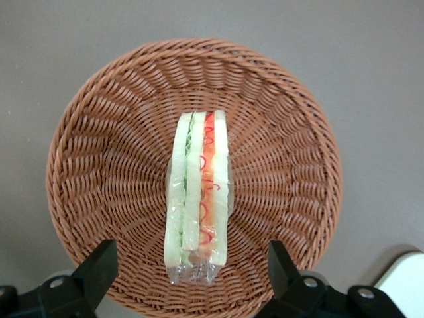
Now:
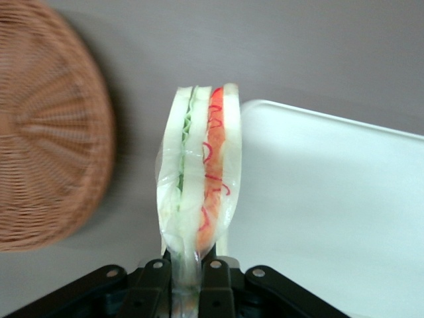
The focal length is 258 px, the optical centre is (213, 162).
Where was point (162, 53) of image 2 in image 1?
[365, 182]
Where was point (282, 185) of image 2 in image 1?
out of view
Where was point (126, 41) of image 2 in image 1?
[341, 159]
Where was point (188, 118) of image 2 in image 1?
moved
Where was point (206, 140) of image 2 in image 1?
moved
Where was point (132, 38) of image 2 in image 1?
[346, 159]
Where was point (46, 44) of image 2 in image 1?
[278, 137]
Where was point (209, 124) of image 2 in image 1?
moved
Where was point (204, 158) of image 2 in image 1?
moved
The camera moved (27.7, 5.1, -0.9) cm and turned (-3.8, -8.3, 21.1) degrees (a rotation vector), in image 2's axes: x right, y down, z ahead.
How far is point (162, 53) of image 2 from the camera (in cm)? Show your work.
In image 1: (365, 182)
Lens distortion: small
Without the rotation = (365, 182) rotated by (3.8, 8.3, -21.1) degrees = (414, 97)
Disparity in x = 414 - 162 = 252 px
Pixels from centre = 414 - 213 = 201 px
Depth = (focal length * move right - pixels from centre * move ahead) / disparity = (258 * 27.7 - 201 * (-0.9)) / 252 = (7146.6 - (-180.9)) / 252 = 7327.5 / 252 = 29.1 cm
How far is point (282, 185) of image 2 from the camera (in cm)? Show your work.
In image 1: out of view, so can't triangulate
Depth ~ 31.2 cm
